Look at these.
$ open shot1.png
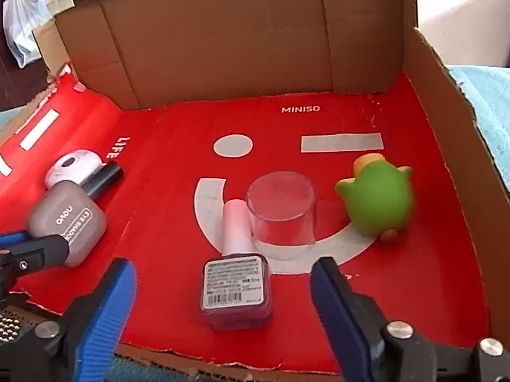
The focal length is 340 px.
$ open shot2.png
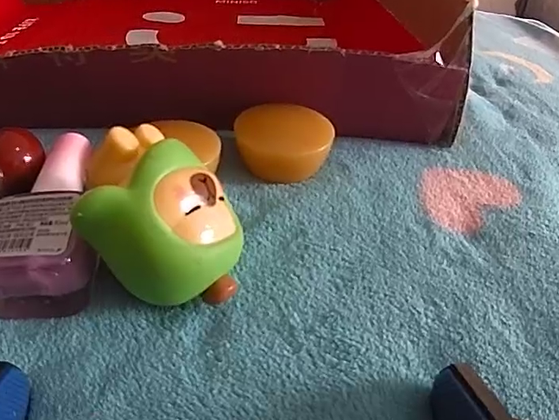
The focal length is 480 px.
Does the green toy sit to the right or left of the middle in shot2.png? left
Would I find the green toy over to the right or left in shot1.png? right
